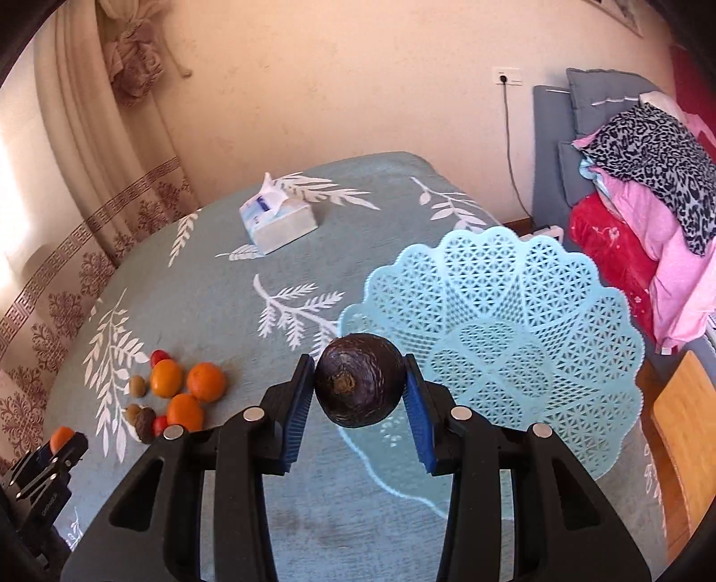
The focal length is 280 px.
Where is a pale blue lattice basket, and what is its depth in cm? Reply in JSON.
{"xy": [515, 324], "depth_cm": 20.3}
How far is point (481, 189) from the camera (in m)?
1.23
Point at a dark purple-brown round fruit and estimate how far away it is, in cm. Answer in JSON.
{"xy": [359, 380], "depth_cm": 10.3}
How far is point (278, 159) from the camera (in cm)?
101.6
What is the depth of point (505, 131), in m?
1.03
